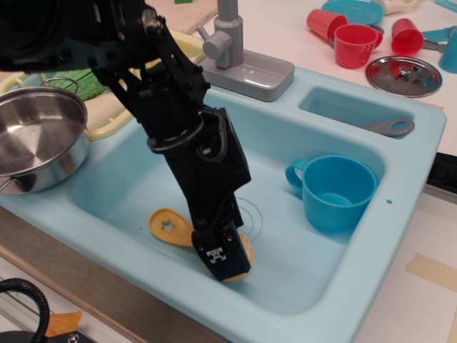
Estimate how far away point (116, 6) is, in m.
0.212
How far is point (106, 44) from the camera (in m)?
0.206
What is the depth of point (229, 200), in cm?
34.6
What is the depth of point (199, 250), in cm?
28.4
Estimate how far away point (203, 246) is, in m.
0.283
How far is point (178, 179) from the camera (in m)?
0.285
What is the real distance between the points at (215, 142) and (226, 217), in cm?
9.8
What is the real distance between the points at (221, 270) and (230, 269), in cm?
0.7
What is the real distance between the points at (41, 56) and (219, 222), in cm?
15.0
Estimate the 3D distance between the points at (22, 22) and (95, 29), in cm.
4.3
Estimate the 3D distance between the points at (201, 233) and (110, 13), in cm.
13.9
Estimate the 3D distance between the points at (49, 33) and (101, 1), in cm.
5.3
